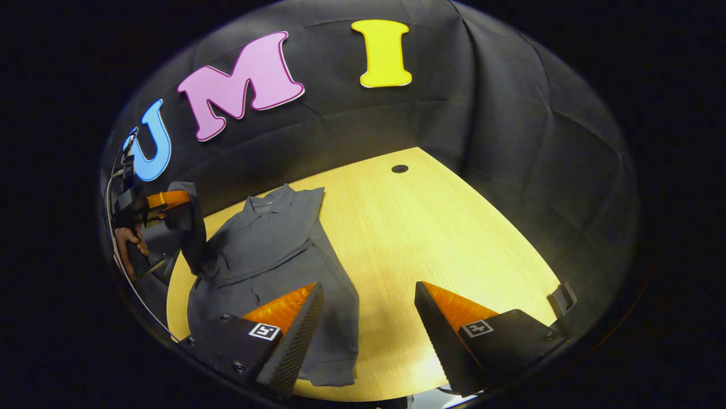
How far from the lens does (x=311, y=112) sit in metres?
0.428

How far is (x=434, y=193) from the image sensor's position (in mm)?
429

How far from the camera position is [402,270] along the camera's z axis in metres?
0.291

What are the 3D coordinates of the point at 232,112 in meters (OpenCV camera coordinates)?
(-0.363, -0.301, 0.332)

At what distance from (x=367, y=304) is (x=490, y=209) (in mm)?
339

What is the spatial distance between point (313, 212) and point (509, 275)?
457 mm

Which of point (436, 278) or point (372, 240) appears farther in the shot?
point (372, 240)

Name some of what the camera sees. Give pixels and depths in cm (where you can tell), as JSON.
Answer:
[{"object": "dark grey long-sleeved garment", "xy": [266, 250], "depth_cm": 38.2}, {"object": "yellow wooden table", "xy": [431, 227], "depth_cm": 35.1}, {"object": "sleeve", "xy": [193, 227]}]

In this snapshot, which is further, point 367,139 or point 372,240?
point 367,139

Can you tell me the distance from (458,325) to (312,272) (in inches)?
11.75

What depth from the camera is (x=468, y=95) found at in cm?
42.9

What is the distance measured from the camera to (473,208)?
35.9 cm

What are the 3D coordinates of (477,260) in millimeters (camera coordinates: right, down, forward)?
(199, 102, 263)

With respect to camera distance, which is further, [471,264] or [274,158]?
[274,158]

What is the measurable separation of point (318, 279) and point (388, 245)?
15.2 cm

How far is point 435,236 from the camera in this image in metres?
0.332

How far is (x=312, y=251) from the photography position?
0.359 m

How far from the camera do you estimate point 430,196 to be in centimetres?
42.5
